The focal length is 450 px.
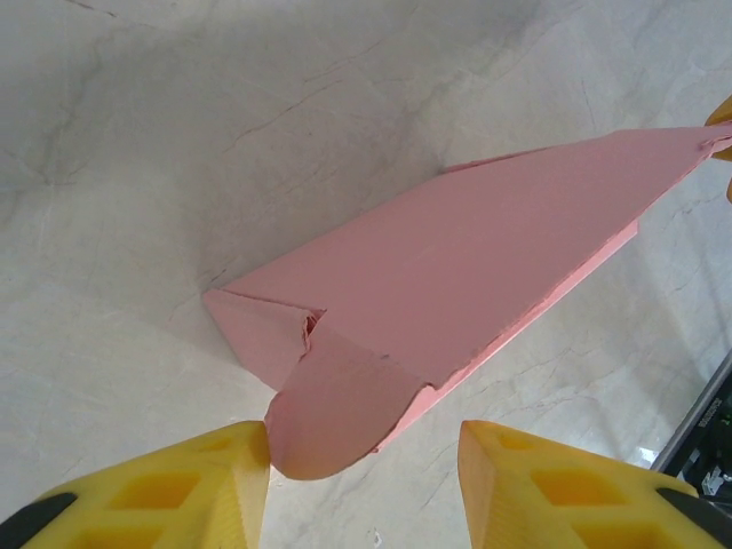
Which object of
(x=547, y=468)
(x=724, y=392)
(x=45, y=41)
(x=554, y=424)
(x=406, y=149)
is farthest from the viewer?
(x=724, y=392)

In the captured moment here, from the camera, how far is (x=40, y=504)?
61 mm

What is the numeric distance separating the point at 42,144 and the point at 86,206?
0.084 ft

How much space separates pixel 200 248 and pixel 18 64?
90 millimetres

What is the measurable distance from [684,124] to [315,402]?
0.475 metres

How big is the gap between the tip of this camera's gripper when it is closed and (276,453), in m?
0.020

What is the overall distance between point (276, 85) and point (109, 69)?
6.9 cm

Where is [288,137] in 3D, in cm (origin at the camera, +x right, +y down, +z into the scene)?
(-3.3, -6.5, 21.3)

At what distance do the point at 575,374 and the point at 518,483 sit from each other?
1.005ft

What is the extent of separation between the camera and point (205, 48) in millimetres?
192

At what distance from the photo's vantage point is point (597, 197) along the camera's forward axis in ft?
0.444

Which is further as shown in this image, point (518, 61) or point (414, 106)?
point (518, 61)

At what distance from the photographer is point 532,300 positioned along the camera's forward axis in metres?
0.092

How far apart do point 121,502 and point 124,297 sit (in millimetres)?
131

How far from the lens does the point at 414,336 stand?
9.2 centimetres

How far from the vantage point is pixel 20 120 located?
159 millimetres

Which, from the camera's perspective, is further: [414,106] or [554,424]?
[554,424]

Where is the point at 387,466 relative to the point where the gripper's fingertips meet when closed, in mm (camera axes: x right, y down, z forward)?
(14, 69, 153)

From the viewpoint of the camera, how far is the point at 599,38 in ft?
1.118

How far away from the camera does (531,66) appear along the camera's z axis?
0.300 meters

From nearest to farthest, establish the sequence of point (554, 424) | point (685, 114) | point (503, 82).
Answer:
1. point (503, 82)
2. point (554, 424)
3. point (685, 114)

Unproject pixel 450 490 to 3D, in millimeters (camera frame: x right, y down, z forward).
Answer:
(55, 130, 271)

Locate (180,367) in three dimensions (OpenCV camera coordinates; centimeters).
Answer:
(-7.6, 3.9, 19.0)

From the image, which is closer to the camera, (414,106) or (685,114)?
(414,106)

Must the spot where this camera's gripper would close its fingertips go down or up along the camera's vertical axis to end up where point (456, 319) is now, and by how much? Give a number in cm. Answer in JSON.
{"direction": "up", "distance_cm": 2.6}

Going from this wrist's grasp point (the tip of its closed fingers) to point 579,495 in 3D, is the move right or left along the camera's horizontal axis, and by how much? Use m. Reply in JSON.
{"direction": "right", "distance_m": 0.034}

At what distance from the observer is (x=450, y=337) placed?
0.088 m
